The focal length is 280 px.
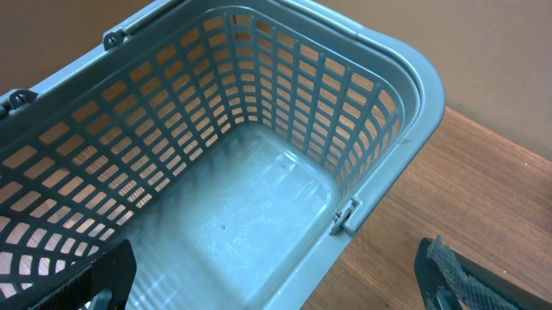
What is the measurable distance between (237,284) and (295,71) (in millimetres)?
308

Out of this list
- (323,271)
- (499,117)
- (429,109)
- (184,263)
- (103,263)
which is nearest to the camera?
(103,263)

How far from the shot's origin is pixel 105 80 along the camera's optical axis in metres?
0.296

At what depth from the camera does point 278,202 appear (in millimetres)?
456

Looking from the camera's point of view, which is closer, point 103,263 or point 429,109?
point 103,263

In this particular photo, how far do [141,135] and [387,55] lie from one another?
0.310 meters

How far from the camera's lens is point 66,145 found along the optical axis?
301mm

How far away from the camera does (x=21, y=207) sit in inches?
12.72

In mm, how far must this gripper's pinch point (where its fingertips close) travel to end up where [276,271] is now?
342

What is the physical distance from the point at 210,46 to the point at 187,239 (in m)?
0.287

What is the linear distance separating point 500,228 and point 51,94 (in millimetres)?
623

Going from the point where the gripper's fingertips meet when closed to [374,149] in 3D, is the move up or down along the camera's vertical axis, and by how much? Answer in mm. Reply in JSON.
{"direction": "up", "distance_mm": 41}

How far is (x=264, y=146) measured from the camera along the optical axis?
0.501 metres

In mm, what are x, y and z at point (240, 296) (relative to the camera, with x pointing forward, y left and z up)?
(396, 52, -201)

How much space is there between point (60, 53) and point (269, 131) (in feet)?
1.328

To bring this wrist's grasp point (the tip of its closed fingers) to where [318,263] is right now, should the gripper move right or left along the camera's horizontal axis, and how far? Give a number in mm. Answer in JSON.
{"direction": "right", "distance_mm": 27}

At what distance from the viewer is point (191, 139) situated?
44.4 cm

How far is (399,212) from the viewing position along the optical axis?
0.462 m

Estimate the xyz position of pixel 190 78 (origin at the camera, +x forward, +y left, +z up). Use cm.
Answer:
(37.8, 11.7, 10.4)

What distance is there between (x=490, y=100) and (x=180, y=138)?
543mm

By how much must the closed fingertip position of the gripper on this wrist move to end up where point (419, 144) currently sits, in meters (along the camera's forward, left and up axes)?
(0.106, -0.104, 0.042)

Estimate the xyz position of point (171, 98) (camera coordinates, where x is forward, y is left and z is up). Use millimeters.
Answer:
(373, 141, 76)

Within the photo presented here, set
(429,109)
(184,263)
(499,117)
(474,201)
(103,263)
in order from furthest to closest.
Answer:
(499,117), (474,201), (184,263), (429,109), (103,263)

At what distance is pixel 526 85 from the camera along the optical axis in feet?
1.464

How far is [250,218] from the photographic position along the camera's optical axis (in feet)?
1.461

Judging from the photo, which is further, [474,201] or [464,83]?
[464,83]

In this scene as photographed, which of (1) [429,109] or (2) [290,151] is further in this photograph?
(2) [290,151]
